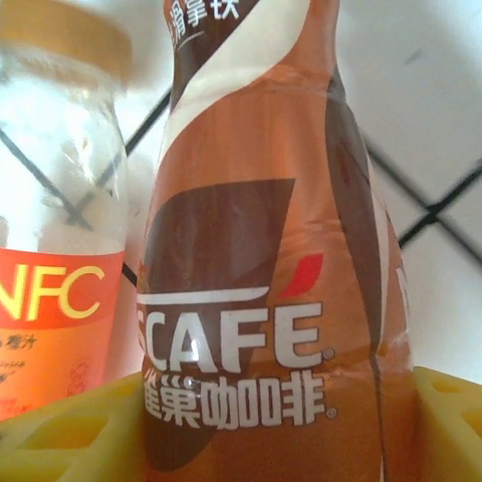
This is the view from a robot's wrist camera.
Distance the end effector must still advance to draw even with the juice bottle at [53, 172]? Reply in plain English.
About 5.5 cm, forward only.
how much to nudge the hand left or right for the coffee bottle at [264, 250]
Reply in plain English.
0.3 cm left, more or less.
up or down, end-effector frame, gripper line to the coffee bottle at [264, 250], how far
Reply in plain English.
Should be 4.4 cm up.
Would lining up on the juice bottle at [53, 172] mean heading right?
no
